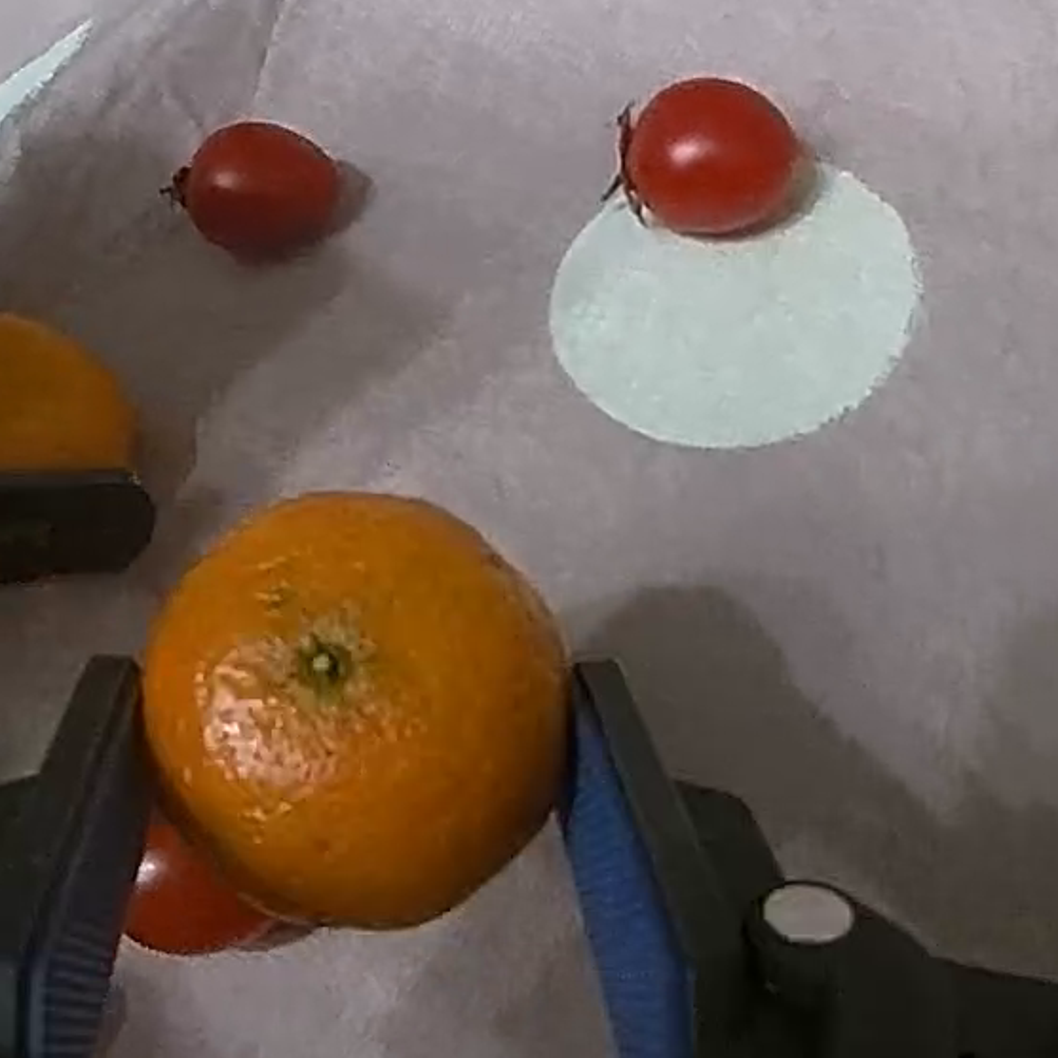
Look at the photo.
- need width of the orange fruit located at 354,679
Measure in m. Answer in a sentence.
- The orange fruit located at 354,679 has a width of 0.039 m.
